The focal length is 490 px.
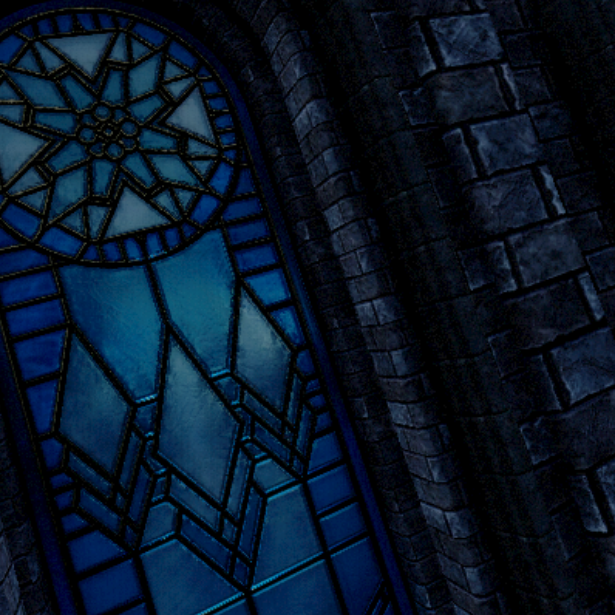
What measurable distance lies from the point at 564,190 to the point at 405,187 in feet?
3.41

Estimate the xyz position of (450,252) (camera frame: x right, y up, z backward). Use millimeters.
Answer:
(469, 189, -1722)

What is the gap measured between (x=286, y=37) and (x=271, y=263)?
913 millimetres

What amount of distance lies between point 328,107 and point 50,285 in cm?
128

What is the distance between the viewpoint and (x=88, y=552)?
5.84 feet

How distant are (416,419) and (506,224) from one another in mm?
885

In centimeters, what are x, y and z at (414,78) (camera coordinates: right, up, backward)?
(45, 98, -212)

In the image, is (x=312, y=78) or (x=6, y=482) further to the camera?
(x=312, y=78)

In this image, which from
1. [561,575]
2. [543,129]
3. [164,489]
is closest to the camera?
[561,575]

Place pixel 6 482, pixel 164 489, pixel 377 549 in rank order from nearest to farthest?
1. pixel 6 482
2. pixel 164 489
3. pixel 377 549

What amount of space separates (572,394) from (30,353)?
6.95 ft

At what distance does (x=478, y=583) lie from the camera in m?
1.86

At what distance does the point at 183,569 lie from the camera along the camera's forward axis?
1901 mm

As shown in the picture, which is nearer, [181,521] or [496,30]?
[181,521]

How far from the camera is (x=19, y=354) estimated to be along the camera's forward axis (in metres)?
1.76

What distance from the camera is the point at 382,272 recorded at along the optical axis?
187 centimetres

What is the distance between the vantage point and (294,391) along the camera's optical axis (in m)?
2.16

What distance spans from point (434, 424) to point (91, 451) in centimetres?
127

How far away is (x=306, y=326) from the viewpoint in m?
2.22

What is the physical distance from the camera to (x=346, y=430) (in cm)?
223

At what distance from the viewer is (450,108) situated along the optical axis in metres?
2.08

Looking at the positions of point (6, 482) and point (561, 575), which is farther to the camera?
point (561, 575)

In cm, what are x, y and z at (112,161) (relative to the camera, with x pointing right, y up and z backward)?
(-83, 62, -197)
